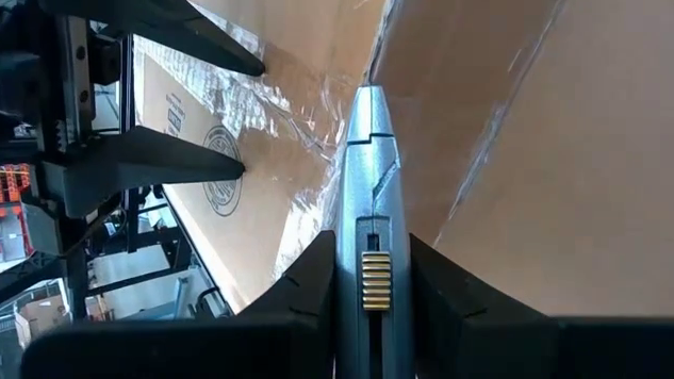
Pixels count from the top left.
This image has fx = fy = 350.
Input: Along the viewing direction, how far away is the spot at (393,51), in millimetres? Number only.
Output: 112
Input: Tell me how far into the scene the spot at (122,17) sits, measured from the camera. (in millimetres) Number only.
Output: 143
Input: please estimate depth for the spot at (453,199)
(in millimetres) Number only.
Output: 179
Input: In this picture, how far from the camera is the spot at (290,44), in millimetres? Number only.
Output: 141
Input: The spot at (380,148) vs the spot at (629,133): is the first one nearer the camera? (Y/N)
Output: Y.
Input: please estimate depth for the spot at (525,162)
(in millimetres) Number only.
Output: 153
